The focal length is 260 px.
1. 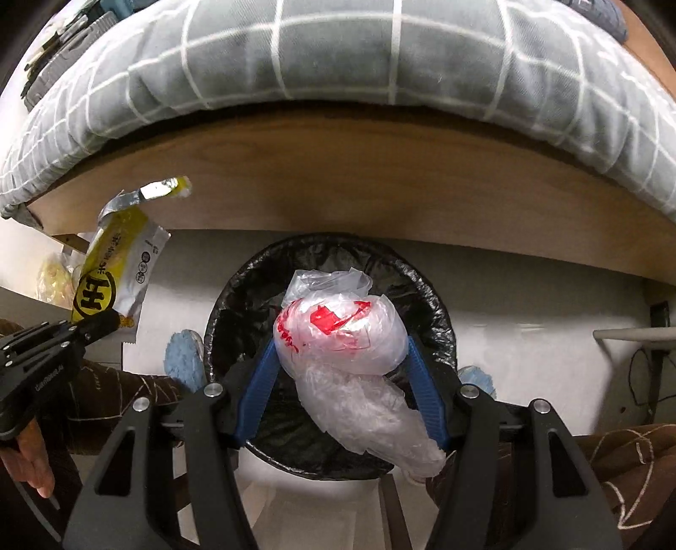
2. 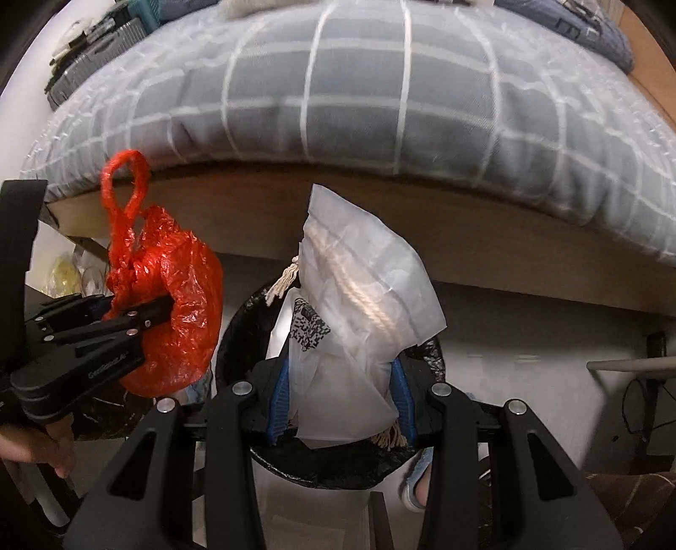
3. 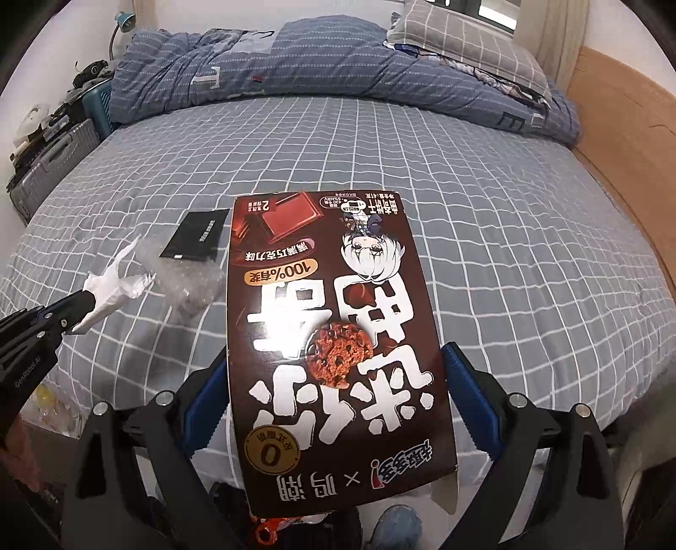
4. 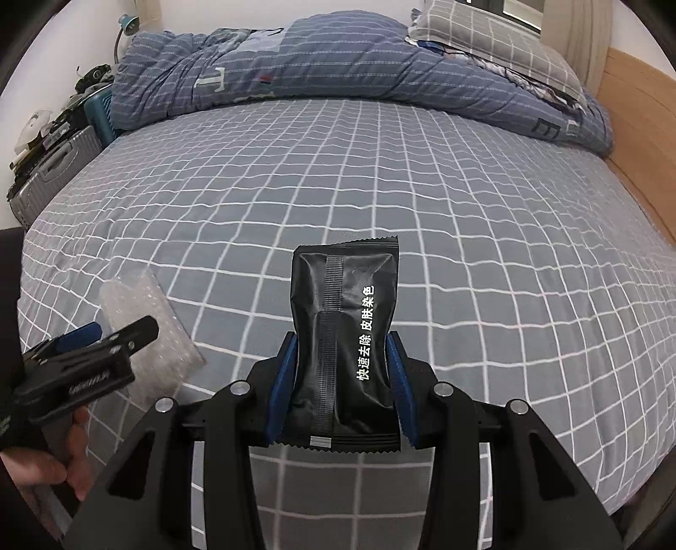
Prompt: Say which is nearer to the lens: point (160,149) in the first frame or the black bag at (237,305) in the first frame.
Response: point (160,149) in the first frame

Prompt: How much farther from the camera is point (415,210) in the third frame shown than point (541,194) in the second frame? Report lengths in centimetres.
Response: 16.5

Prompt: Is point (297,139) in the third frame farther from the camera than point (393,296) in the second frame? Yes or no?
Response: Yes

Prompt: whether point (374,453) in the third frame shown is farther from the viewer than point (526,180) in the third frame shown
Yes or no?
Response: No

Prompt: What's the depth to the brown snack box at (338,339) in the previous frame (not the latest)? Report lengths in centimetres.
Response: 9.5

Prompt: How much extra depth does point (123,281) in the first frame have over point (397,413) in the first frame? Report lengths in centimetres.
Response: 3.8

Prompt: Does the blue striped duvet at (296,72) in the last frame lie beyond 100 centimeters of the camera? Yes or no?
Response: No

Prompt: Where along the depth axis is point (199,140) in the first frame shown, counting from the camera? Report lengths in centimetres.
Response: 15.0

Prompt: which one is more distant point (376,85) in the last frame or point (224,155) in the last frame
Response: point (376,85) in the last frame

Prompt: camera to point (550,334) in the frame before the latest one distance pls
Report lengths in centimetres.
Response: 21.4

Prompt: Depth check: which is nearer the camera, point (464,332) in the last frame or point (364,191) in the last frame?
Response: point (464,332) in the last frame

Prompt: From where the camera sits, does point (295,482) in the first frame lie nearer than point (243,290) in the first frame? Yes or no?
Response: No

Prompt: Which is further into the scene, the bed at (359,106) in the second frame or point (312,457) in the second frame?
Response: point (312,457) in the second frame

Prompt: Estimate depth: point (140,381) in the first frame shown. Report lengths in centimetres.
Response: 29.1

